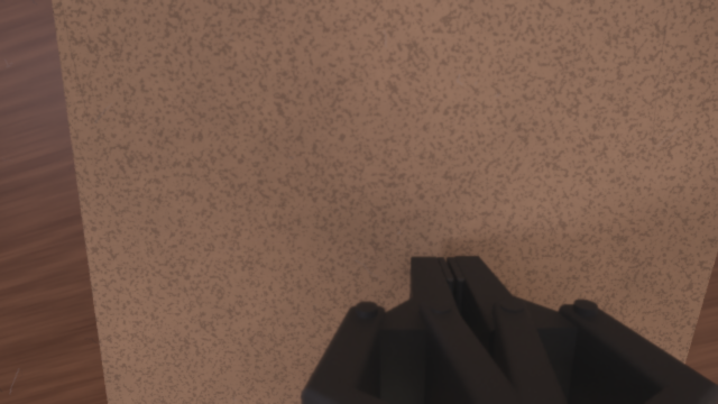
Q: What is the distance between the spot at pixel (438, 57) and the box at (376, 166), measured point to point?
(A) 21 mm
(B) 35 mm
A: B
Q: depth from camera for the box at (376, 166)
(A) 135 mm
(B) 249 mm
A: A
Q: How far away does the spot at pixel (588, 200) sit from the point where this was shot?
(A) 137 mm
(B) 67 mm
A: A
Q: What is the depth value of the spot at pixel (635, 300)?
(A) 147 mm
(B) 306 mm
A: A
